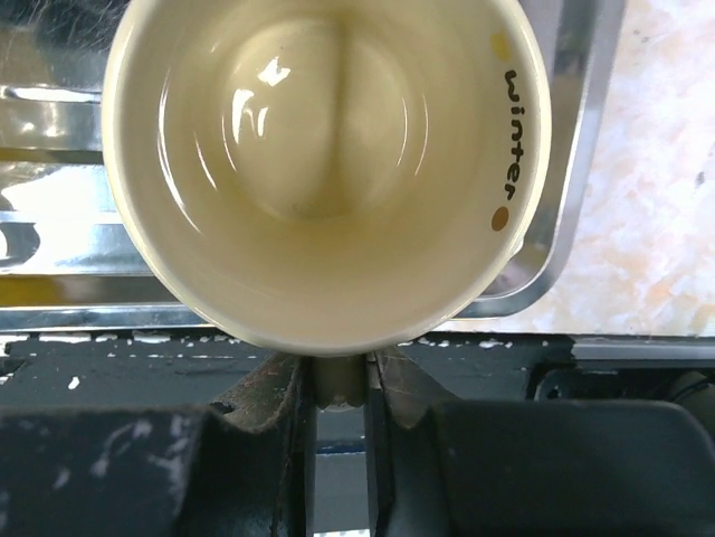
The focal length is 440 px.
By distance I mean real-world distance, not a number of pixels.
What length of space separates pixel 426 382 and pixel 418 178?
0.062 metres

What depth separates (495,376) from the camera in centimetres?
22.4

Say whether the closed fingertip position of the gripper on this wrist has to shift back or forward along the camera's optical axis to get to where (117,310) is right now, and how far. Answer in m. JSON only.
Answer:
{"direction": "forward", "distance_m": 0.025}

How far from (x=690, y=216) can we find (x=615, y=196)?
47 mm

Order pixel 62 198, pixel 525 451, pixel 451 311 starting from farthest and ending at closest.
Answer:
pixel 62 198 → pixel 451 311 → pixel 525 451

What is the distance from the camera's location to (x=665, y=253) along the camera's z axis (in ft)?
0.723

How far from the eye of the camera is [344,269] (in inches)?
4.70

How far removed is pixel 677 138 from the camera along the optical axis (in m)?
0.200

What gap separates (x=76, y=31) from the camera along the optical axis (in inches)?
5.80

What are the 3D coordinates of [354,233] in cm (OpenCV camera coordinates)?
(-0.1, -1.2, 13.3)

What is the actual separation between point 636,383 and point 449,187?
196 millimetres

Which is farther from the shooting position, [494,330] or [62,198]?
[494,330]

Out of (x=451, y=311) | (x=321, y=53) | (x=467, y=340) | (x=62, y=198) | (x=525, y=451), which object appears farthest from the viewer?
(x=467, y=340)

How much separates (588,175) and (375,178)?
107 mm

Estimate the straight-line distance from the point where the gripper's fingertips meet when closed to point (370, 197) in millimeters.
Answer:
46

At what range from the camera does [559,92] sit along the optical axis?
179mm

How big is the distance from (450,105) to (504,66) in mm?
24

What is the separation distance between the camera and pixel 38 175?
159 mm

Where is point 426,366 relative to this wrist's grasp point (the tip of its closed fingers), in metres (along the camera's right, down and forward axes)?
(0.037, 0.026, 0.066)

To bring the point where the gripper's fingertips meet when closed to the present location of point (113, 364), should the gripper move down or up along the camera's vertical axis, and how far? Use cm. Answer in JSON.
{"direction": "down", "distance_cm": 1.9}

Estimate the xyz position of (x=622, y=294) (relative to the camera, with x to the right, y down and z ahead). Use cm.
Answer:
(13.7, 1.2, 22.4)

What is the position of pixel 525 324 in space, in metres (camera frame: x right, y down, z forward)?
(0.084, 0.027, 0.219)

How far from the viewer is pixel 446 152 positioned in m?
0.118

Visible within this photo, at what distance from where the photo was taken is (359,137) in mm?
135

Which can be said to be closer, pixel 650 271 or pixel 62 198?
pixel 62 198

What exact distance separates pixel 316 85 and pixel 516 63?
0.207 feet
